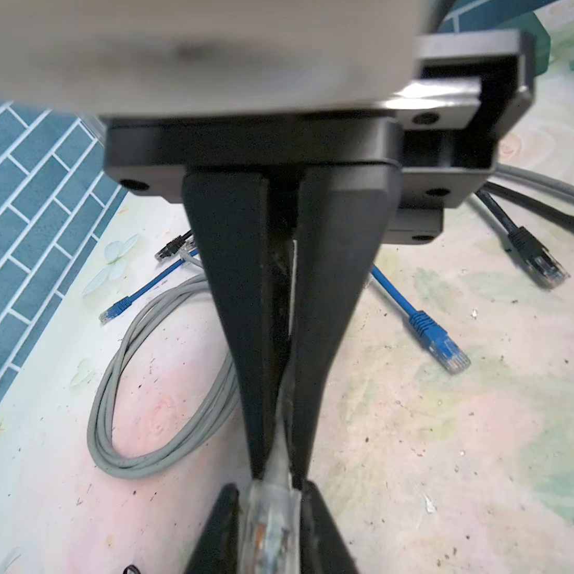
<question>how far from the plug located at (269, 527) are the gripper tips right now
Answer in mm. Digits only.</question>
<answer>15</answer>
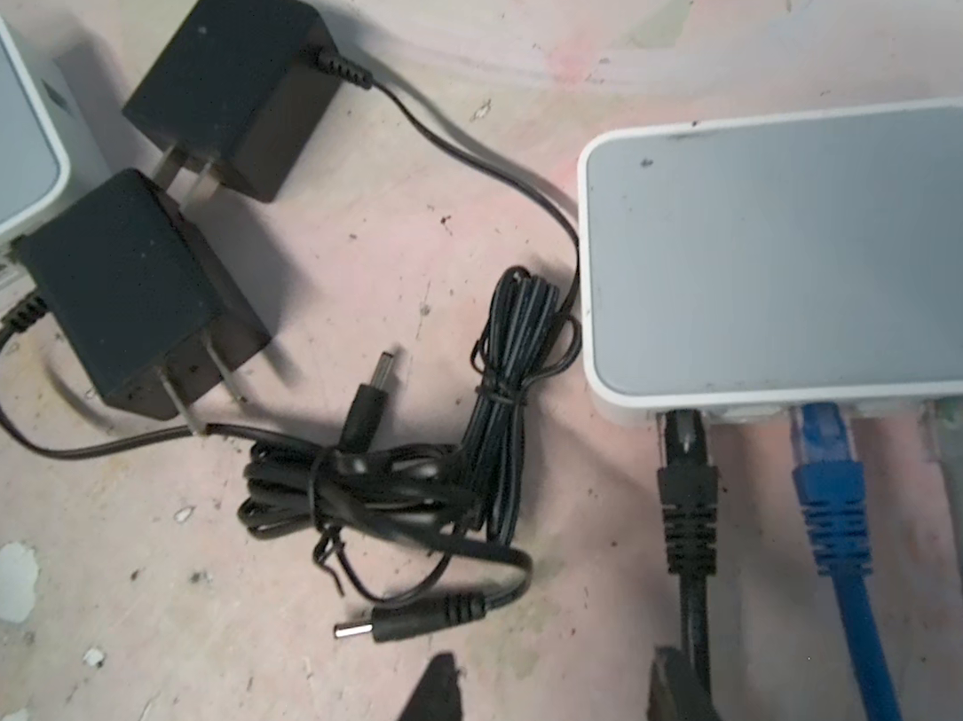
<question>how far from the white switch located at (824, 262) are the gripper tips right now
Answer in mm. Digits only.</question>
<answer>107</answer>
